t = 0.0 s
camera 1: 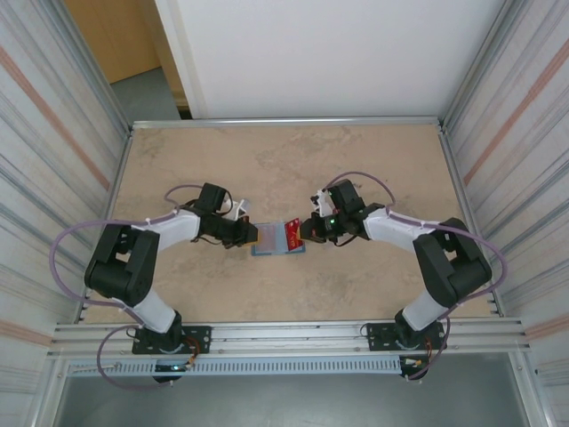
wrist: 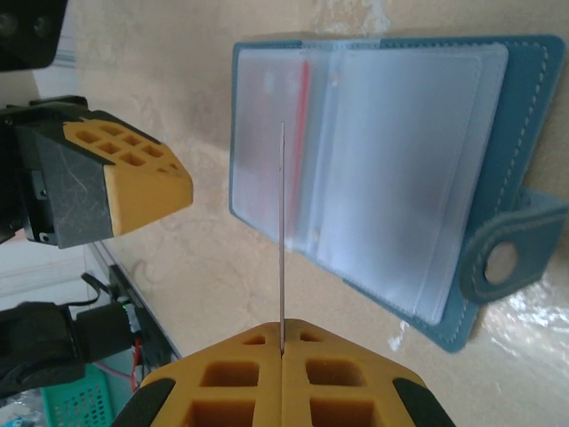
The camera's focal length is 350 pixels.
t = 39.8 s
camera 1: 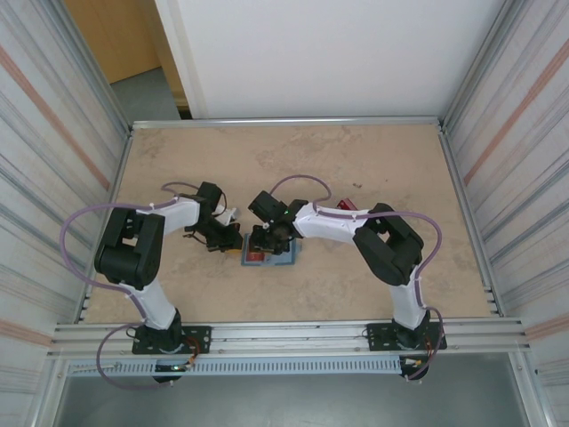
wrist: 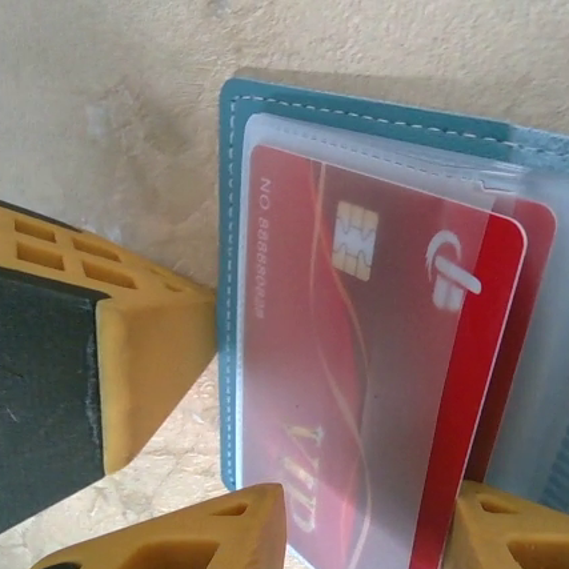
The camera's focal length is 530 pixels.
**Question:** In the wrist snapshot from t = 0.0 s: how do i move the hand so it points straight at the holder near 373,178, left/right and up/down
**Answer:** 35 millimeters to the right, 21 millimeters up

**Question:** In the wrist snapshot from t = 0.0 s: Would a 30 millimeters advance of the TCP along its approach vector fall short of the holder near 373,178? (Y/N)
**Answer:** Y

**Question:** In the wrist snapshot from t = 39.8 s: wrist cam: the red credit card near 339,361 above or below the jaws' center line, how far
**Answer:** 25 millimeters up

